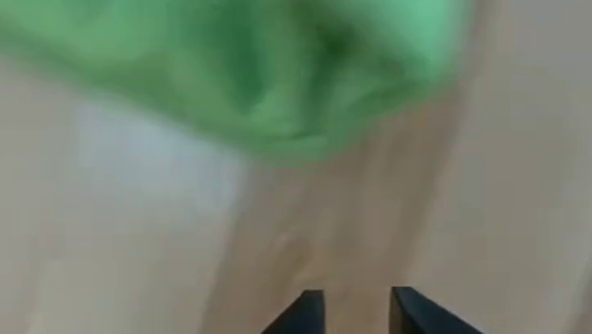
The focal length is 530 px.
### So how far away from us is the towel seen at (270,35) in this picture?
Somewhere near 0.131 metres.

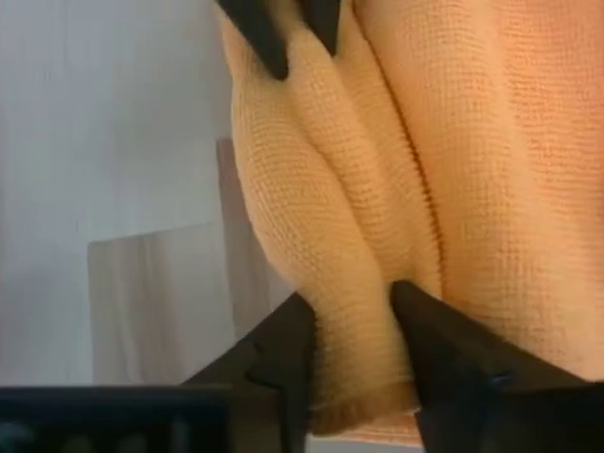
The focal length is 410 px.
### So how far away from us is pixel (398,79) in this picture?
Somewhere near 0.107 metres.

